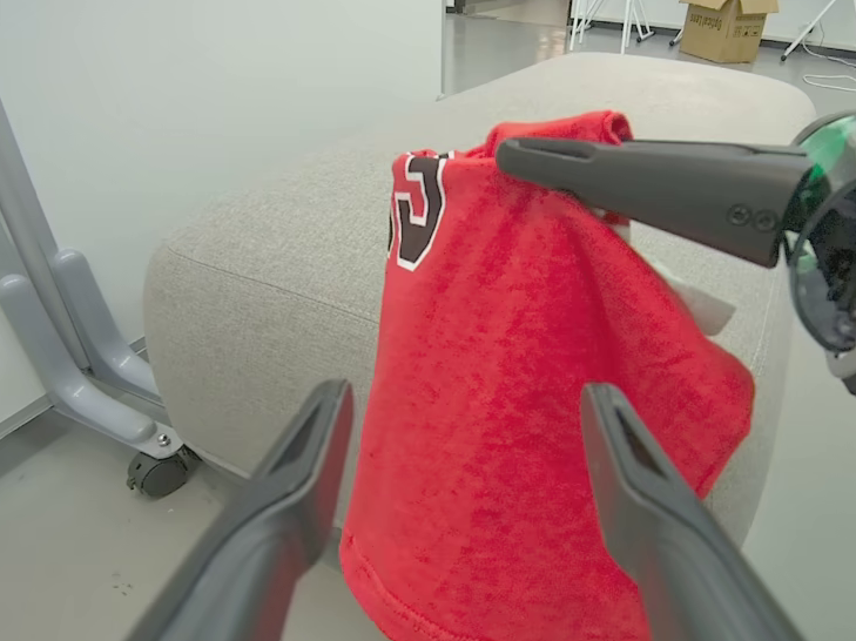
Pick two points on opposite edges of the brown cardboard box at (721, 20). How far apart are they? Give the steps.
Real span ≈ 39.9 cm
Opposite edges: (686, 19), (763, 23)
Span in pixels = √((763 - 686)² + (23 - 19)²) = 77 px
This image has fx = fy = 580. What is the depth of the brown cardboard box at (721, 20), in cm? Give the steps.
Distance from the camera = focal length · real span / span in pixels = 580 · 39.9 / 77 = 300.5 cm
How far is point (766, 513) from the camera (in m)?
0.700
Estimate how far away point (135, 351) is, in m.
0.817
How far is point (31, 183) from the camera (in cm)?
62.5
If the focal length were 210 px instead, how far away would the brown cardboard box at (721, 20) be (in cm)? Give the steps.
Distance from the camera = focal length · real span / span in pixels = 210 · 39.9 / 77 = 108.8 cm
